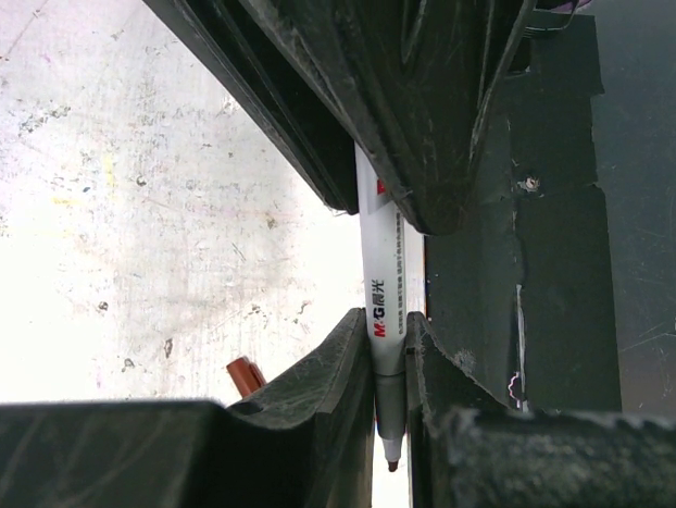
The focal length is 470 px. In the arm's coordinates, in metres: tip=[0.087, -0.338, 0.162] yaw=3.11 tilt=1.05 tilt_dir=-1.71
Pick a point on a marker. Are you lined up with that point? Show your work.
Marker: at (379, 214)
Spot straight below the gripper: (357, 330)
Error right in the image ≈ -0.009 m, ignoring height (the point only appears right of the landing spot because of the viewpoint)
Error up in the image ≈ 0.021 m
Image right, in the arm's axes = (cos(yaw), sin(yaw)) = (cos(3.11), sin(3.11)) = (-1.000, 0.032)
Image up, in the arm's axes = (-sin(yaw), cos(yaw)) = (-0.032, -1.000)
Move = error right × image right + error up × image up = -0.009 × (-1.000, 0.032) + 0.021 × (-0.032, -1.000) = (0.008, -0.021) m
Goal = tip + move = (0.087, -0.338) + (0.008, -0.021) = (0.095, -0.359) m
Distance to move = √(0.008² + (-0.021)²) = 0.022 m
Lined up (within 0.02 m)? 0.022 ≥ 0.02, so no
